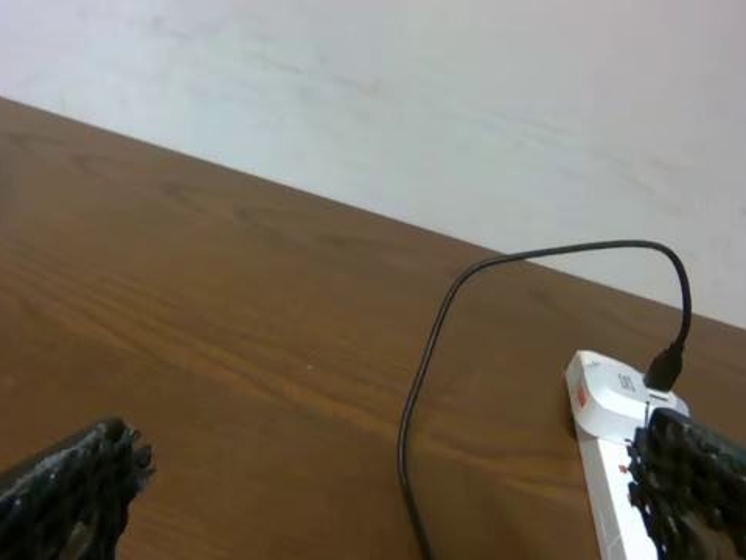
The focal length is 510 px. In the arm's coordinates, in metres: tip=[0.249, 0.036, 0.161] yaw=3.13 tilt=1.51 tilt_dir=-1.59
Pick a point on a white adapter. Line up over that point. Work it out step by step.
White adapter: at (611, 399)
Spot straight below the gripper: below the picture
Offset right in the picture ≈ 0.177 m
Offset up in the picture ≈ 0.185 m
Picture right, in the arm's axes = (cos(yaw), sin(yaw)) = (cos(3.13), sin(3.13)) = (-1.000, 0.012)
Picture up, in the arm's axes = (-sin(yaw), cos(yaw)) = (-0.012, -1.000)
Move = offset right * picture right + offset up * picture up = 0.177 * (-1.000, 0.012) + 0.185 * (-0.012, -1.000) = (-0.179, -0.183) m
Goal = tip + move = (0.249, 0.036) + (-0.179, -0.183) = (0.070, -0.147) m
Length of the move = sqrt((-0.179)^2 + (-0.183)^2) = 0.256 m
Lined up before moving (within 0.02 m)? 0.256 >= 0.02, so no
